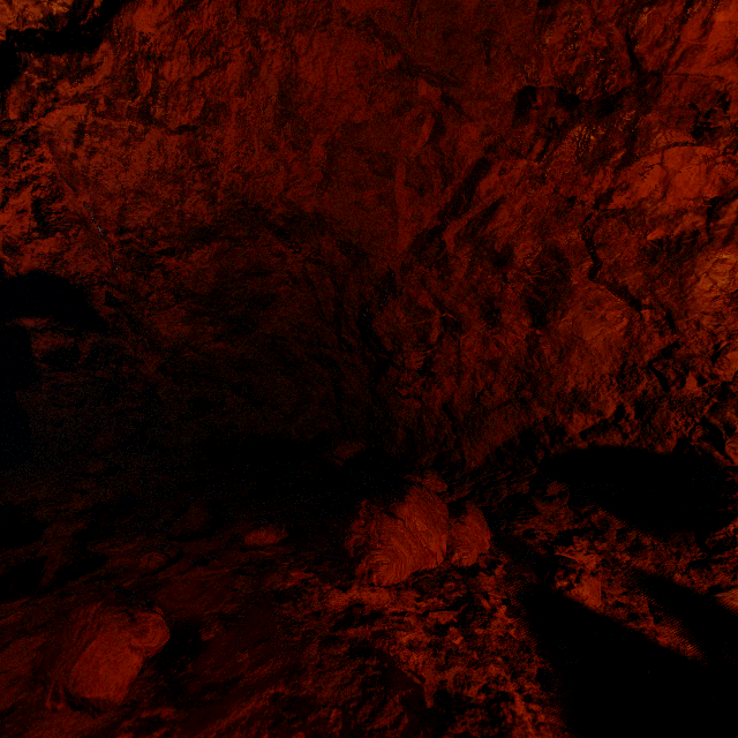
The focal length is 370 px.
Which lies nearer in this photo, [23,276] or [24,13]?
[24,13]

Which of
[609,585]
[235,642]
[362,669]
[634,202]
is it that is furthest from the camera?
[634,202]

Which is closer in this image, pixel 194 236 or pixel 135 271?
pixel 194 236

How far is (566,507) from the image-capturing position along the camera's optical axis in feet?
4.95

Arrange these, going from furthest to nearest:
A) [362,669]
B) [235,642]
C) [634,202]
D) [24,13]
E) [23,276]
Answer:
[23,276]
[24,13]
[634,202]
[235,642]
[362,669]

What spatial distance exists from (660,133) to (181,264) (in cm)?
241

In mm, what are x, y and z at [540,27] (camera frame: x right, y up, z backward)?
(718, 1434, -1548)

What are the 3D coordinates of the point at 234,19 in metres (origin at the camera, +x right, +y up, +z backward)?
(-0.64, 1.67, -1.77)

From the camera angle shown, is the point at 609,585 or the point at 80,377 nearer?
the point at 609,585

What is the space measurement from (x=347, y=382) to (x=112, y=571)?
140cm

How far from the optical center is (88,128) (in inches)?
77.3

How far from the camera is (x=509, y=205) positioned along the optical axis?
5.80 ft

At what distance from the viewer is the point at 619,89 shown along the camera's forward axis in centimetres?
151

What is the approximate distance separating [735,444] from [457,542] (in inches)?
42.0

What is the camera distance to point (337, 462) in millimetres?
2068

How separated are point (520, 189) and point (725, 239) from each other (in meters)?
0.81

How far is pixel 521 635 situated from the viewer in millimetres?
1005

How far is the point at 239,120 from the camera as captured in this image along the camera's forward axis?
6.23ft

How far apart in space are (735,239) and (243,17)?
92.2 inches

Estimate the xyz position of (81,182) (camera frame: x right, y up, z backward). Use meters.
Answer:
(-1.62, 1.05, -2.08)

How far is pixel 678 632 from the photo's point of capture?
41.1 inches

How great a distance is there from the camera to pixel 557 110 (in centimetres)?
162

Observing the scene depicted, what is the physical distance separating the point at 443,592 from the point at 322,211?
189 cm
